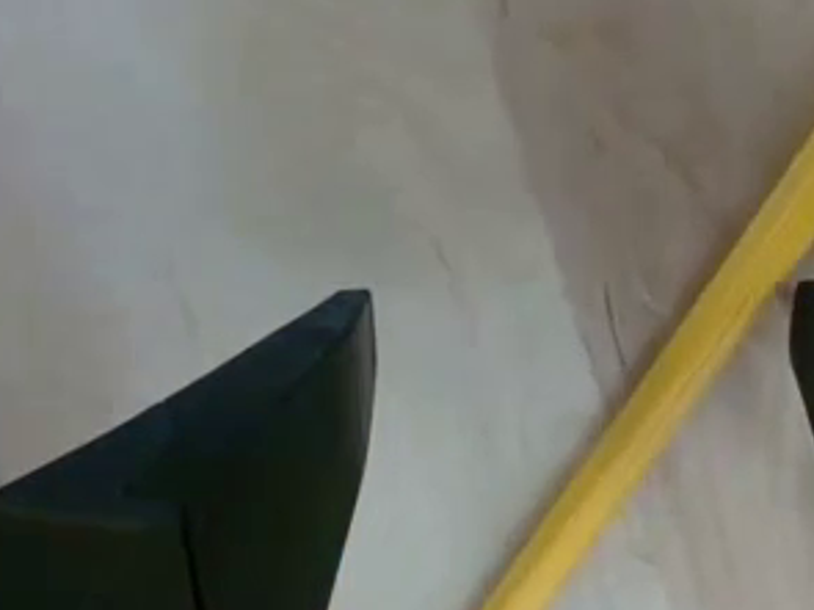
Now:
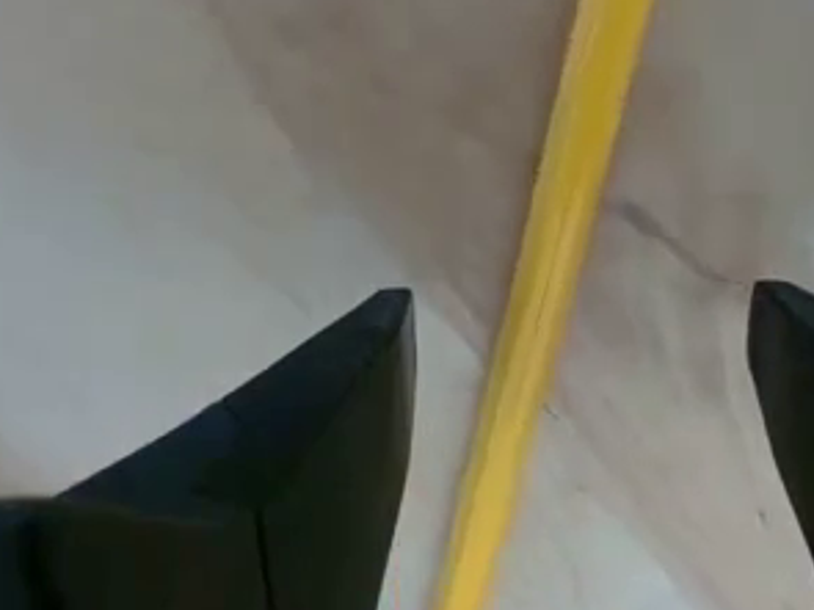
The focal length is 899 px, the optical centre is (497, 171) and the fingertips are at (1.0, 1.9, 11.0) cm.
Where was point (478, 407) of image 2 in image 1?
[585, 453]
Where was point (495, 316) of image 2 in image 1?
[637, 364]
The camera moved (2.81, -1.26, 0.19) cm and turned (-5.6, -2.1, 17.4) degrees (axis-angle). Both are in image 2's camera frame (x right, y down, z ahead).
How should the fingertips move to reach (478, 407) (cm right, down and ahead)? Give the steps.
Same point in image 1: (585, 453)
Lens distortion: small
Without the rotation = (585, 453) rotated by (5.6, 2.1, -17.4) degrees = (681, 319)
Disparity in x = 681 - 478 = 203 px
Pixels from centre = 681 - 497 = 184 px
Depth = (focal length · move right - pixels from centre · move ahead) / disparity = (899 · 2.81 - 184 · 0.19) / 203 = (2526.19 - 34.96) / 203 = 2491.23 / 203 = 12.3 cm
Right of the camera = (x - centre x) · depth / focal length = (478 - 497) · 12.3 / 899 = -0.3 cm
Down from the camera = (y - centre y) · depth / focal length = (407 - 171) · 12.3 / 899 = 3.2 cm
Offset = (right, down, depth) - fingertips = (-0.3, 3.2, 12.3) - (1.0, 1.9, 11.0) = (-1.3, 1.3, 1.3) cm
Between the fingers? maybe
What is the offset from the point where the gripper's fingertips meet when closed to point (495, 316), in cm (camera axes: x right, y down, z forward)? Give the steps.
Same point in image 1: (637, 364)
Lens distortion: small
Without the rotation = (637, 364) rotated by (5.6, 2.1, -17.4) degrees = (706, 221)
Disparity in x = 706 - 495 = 211 px
Pixels from centre = 706 - 497 = 209 px
Depth = (focal length · move right - pixels from centre · move ahead) / disparity = (899 · 2.81 - 209 · 0.19) / 211 = (2526.19 - 39.71) / 211 = 2486.48 / 211 = 11.8 cm
Right of the camera = (x - centre x) · depth / focal length = (495 - 497) · 11.8 / 899 = 0.0 cm
Down from the camera = (y - centre y) · depth / focal length = (316 - 171) · 11.8 / 899 = 1.9 cm
Offset = (right, down, depth) - fingertips = (0.0, 1.9, 11.8) - (1.0, 1.9, 11.0) = (-1.0, 0.0, 0.8) cm
Between the fingers? maybe
